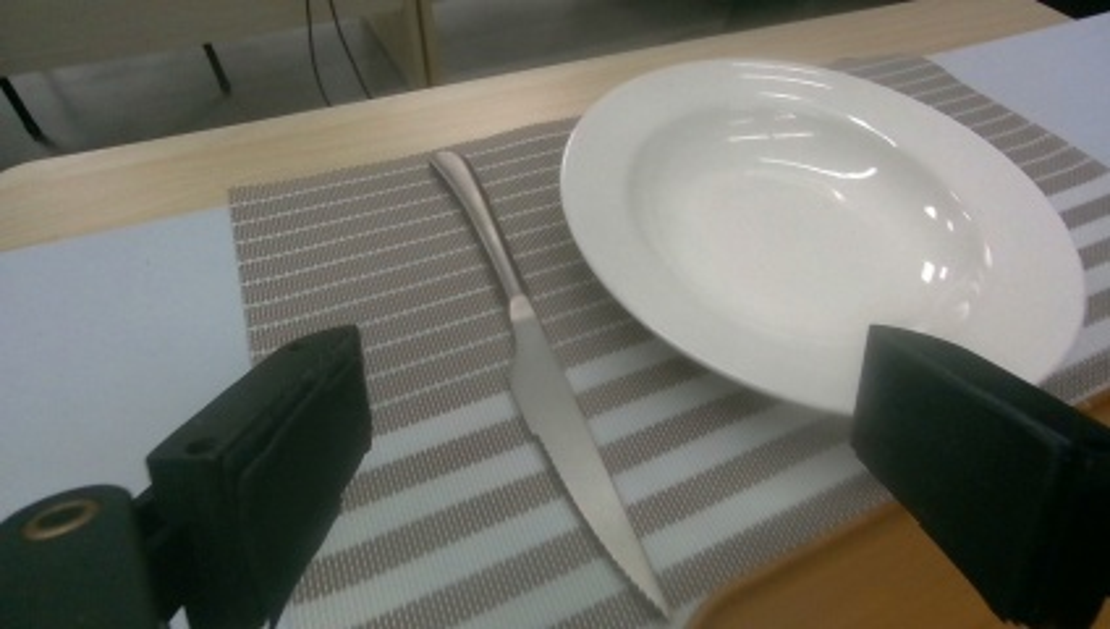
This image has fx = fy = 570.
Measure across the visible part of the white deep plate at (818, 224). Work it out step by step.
Physical span ≈ 20.7 cm
Opposite edges: (563, 152), (1082, 325)
Apparent span = √((1082 - 563)² + (325 - 152)²) = 547 px
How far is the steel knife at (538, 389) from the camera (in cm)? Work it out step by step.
Physical span ≈ 2.2 cm
Opposite edges: (513, 401), (566, 378)
Apparent span = √((566 - 513)² + (401 - 378)²) = 58 px
Depth = focal length · physical span / apparent span = 570 · 2.2 / 58 = 21.6 cm
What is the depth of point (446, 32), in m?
1.463
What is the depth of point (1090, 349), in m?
0.239
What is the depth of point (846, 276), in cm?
25.0
